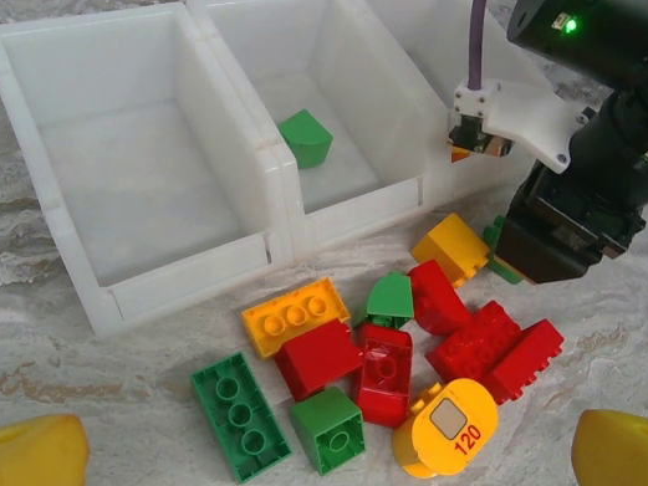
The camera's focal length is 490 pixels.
nearest to cam (the point at 29,234|the point at 118,472):
The point at 118,472.
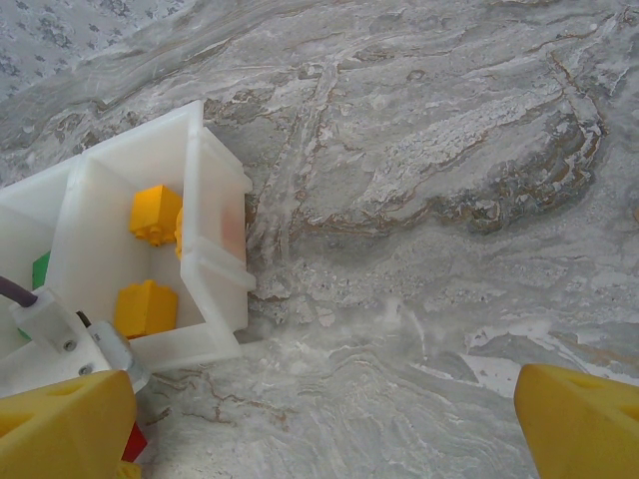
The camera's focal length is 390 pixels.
nearest to cam (the point at 119,286|the point at 37,47):
The point at 119,286.
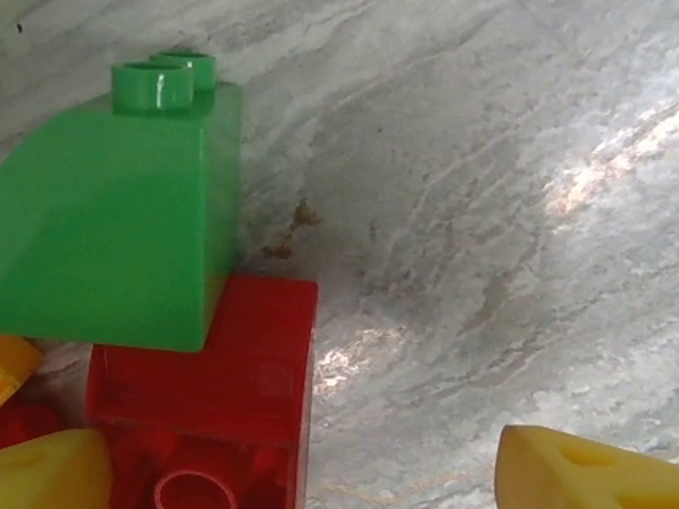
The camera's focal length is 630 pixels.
nearest to cam (the point at 418,247|the point at 74,314):
The point at 74,314.
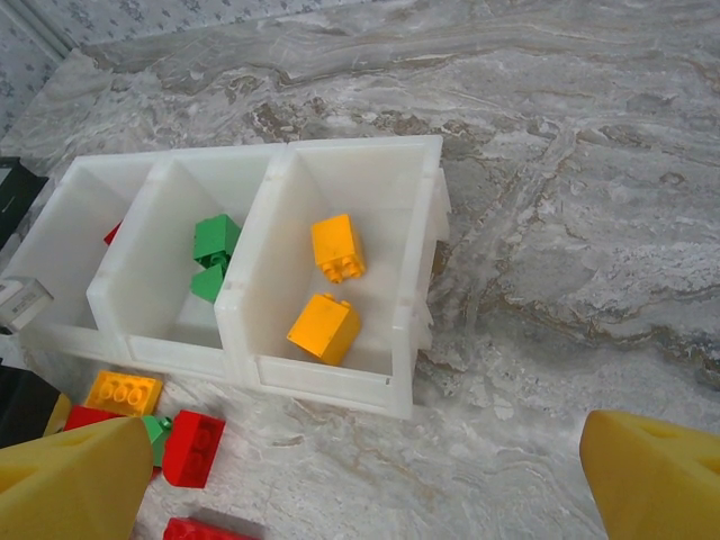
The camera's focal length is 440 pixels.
nearest to cam (the point at 372,146|the point at 456,74):
The point at 372,146.
